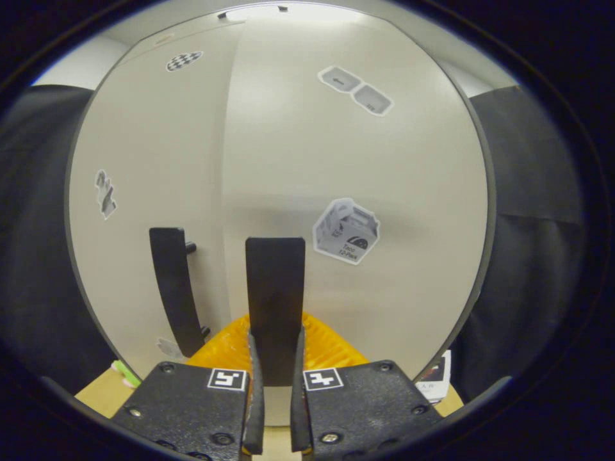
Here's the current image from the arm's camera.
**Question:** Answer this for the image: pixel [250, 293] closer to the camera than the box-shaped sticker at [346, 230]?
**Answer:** yes

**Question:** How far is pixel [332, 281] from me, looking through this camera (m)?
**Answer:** approx. 0.152m

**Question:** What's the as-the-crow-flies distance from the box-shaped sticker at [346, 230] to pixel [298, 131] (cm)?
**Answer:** approx. 8.8cm

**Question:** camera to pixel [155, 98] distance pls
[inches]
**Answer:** approx. 4.8in

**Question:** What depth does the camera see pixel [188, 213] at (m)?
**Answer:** approx. 0.146m

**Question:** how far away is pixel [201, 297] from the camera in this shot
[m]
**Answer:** approx. 0.158m

